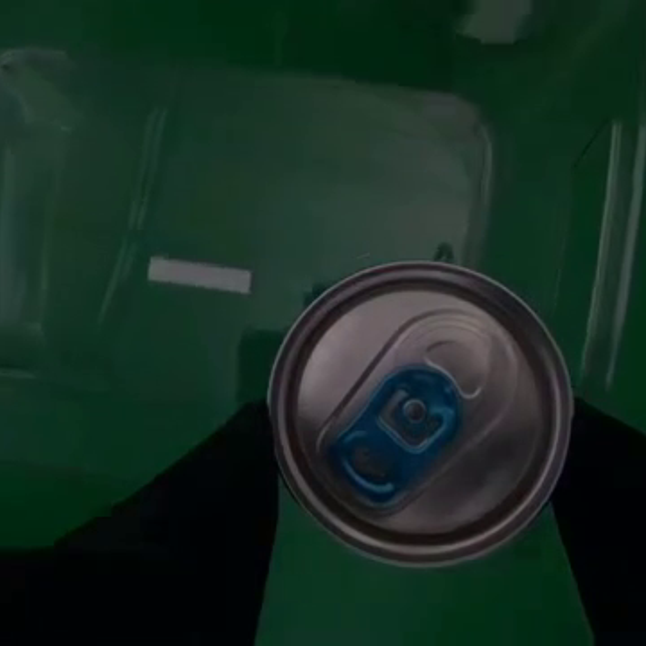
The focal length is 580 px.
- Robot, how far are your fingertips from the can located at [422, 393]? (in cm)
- 2.4 centimeters
